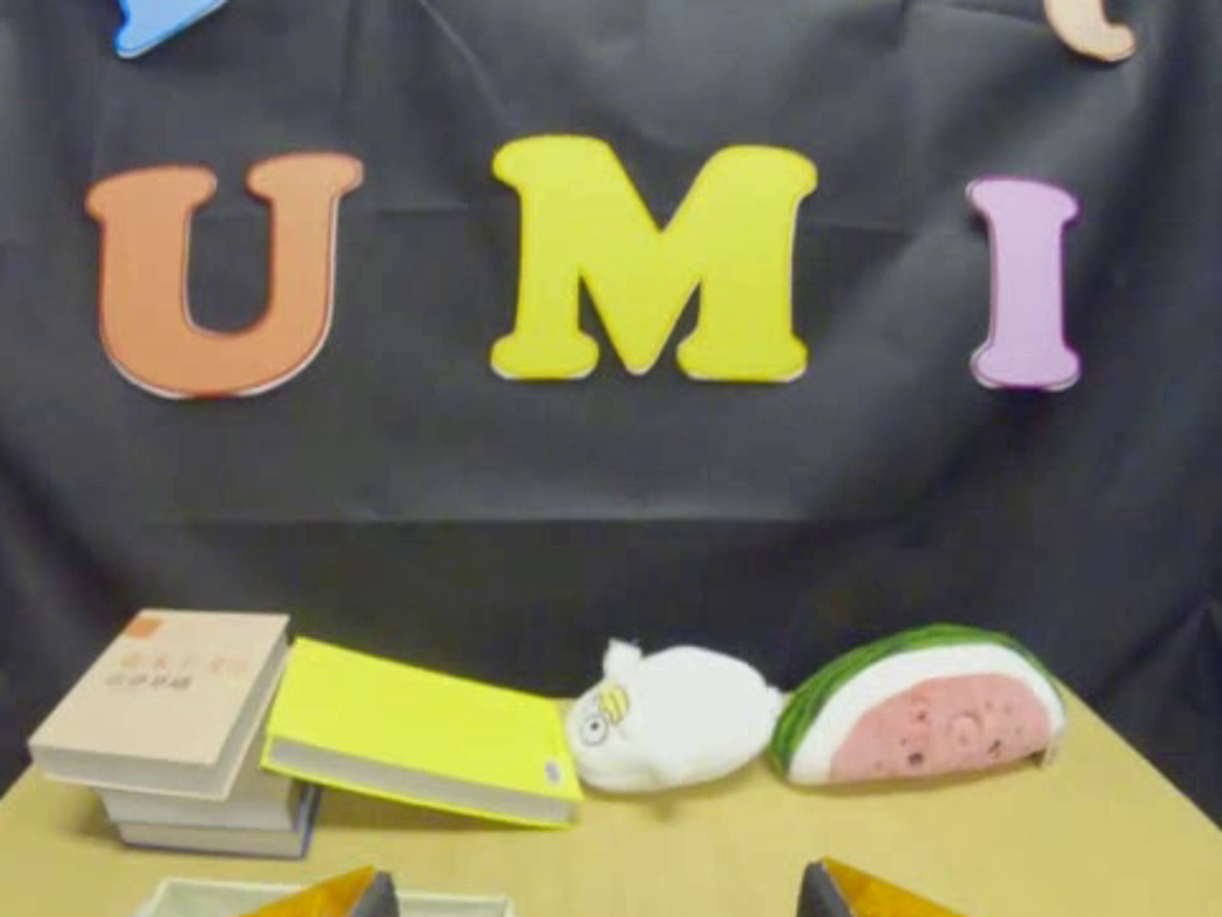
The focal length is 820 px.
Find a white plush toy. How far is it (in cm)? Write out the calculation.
Location: (670, 727)
Edges: (566, 717), (777, 717)
Apparent size = 777 - 566 = 211 px
True size ≈ 18.5 cm
Distance from the camera = focal length × true size / apparent size = 820 × 18.5 / 211 = 71.9 cm
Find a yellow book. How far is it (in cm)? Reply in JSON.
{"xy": [388, 727], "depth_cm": 61.7}
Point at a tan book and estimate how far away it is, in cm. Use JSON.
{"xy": [148, 727], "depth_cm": 52.5}
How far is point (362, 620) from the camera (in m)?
0.912
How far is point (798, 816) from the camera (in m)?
0.644
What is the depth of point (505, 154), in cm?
76.0
